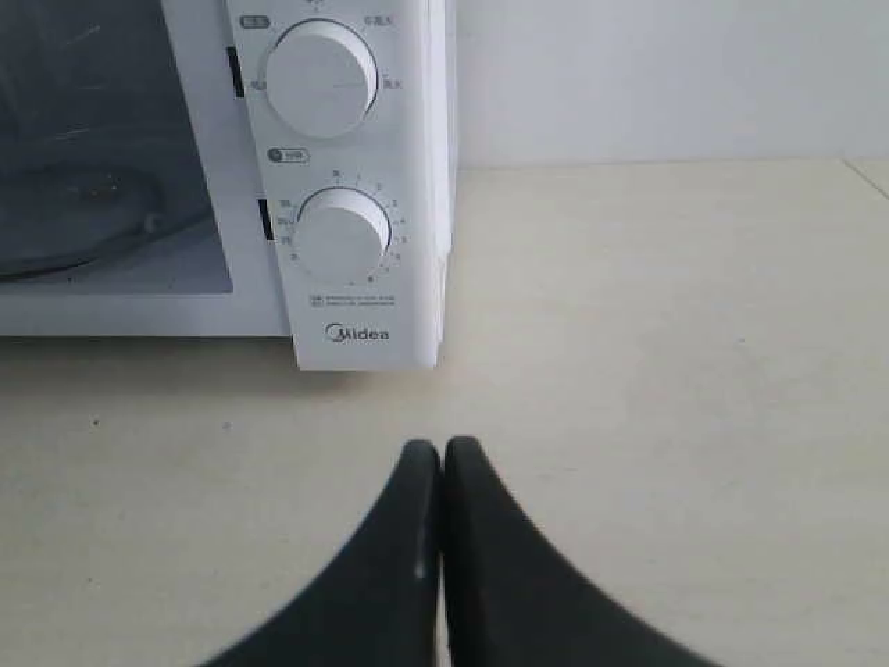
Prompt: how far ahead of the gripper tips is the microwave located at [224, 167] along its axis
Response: About 25.1 centimetres.

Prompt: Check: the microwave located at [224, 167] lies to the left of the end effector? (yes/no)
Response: yes

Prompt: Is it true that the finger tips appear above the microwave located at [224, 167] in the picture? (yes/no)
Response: No.

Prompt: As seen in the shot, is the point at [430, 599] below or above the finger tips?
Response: Below.

